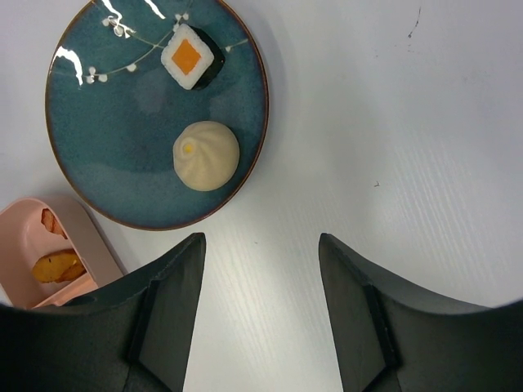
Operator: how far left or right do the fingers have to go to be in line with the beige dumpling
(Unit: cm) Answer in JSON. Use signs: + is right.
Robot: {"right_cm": -4.3}
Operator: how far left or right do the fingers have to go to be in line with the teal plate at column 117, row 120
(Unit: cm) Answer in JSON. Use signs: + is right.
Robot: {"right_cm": -13.9}
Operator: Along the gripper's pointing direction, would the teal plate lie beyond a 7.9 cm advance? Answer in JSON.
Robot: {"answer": true}
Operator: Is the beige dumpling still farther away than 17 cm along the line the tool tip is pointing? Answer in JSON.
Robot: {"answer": false}
